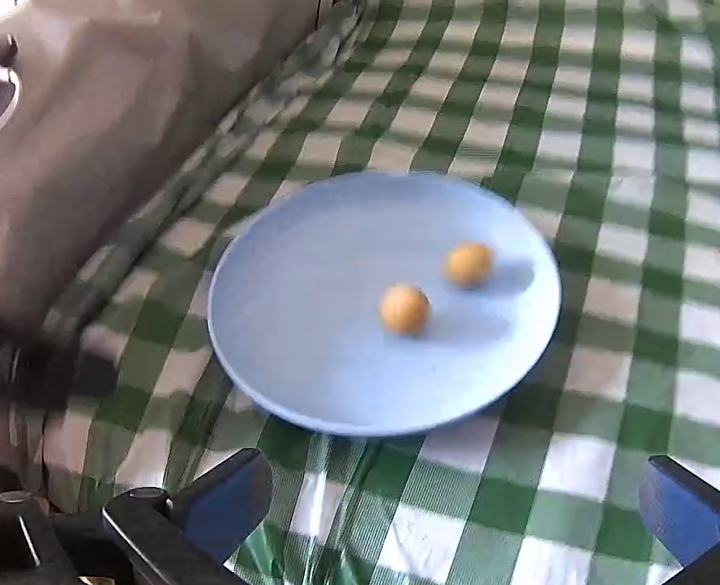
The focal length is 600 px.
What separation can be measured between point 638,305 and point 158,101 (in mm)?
343

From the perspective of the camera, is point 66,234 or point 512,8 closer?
point 66,234

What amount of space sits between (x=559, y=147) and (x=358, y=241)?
184 mm

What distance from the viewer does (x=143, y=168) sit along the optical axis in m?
0.397

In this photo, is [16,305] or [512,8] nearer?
[16,305]

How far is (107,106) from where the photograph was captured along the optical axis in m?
0.355

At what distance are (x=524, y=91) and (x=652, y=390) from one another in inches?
12.25

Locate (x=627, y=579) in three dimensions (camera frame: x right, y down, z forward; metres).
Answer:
(0.111, 0.124, 0.220)

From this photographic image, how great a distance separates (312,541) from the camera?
0.256 metres

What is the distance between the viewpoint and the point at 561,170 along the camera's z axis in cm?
41.9

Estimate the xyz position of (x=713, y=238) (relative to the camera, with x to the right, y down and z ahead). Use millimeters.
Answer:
(234, -38, 355)

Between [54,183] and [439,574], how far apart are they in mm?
288

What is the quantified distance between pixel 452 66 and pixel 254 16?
0.189m

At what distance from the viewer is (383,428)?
0.260 metres

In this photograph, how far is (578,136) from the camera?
0.445 meters

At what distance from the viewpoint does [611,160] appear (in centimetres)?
42.1

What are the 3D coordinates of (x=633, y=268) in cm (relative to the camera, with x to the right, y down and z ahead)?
(16.7, -1.6, 34.5)

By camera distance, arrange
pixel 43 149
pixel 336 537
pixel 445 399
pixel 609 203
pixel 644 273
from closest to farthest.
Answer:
pixel 336 537
pixel 445 399
pixel 43 149
pixel 644 273
pixel 609 203

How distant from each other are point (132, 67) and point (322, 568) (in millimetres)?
333

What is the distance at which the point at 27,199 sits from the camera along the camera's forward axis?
294 mm

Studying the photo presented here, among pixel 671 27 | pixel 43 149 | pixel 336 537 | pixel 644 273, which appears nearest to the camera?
pixel 336 537

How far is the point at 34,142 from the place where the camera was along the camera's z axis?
0.308 meters

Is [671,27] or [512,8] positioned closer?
[671,27]
